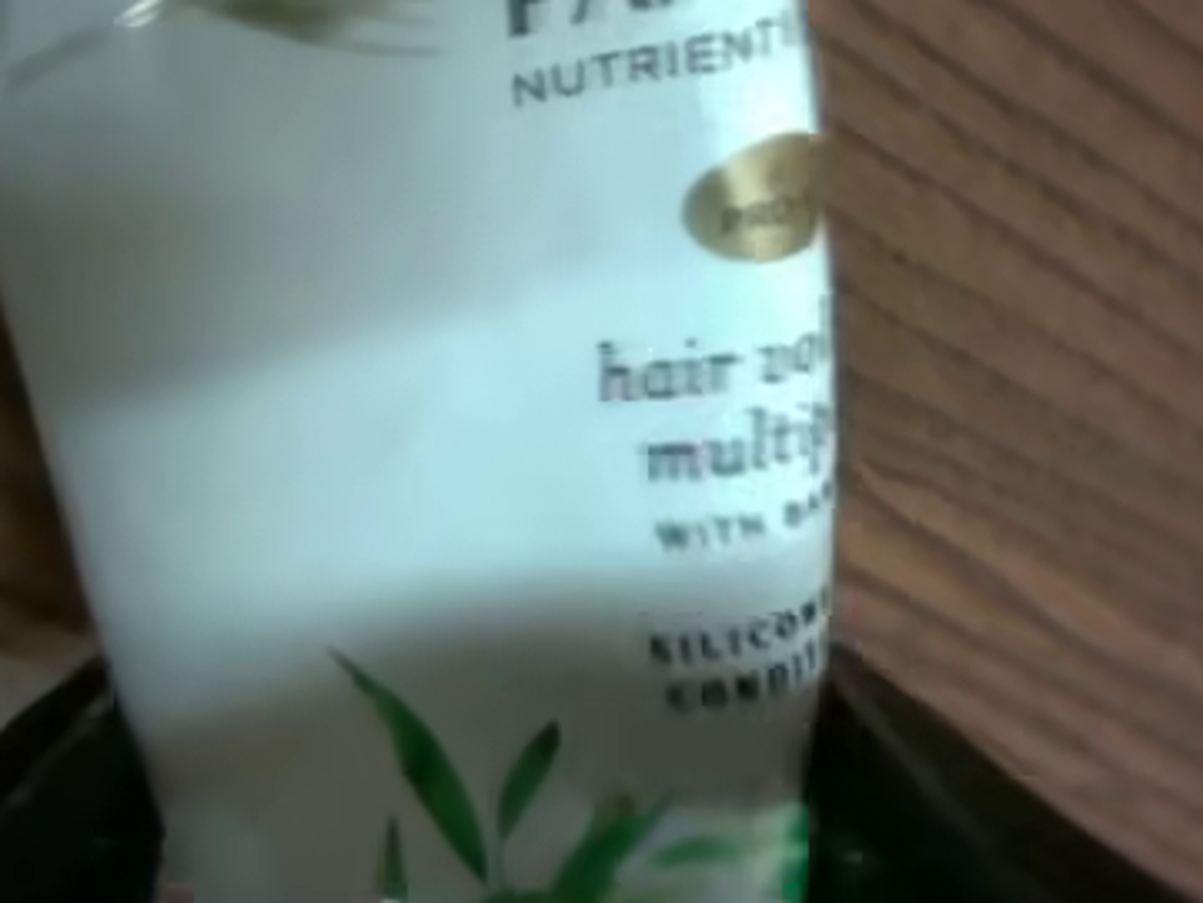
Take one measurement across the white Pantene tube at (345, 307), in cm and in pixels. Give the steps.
True size ≈ 5.8 cm
Opposite edges: (5, 307), (833, 307)
Size in the image = 833 − 5 = 828 px
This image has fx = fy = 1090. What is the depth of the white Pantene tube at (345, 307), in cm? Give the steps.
Depth = focal length × true size ÷ size in the image = 1090 × 5.8 ÷ 828 = 7.6 cm
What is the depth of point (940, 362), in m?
0.146
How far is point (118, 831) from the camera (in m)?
0.081
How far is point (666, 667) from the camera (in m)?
0.075
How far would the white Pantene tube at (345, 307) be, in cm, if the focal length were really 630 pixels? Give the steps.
Depth = focal length × true size ÷ size in the image = 630 × 5.8 ÷ 828 = 4.4 cm
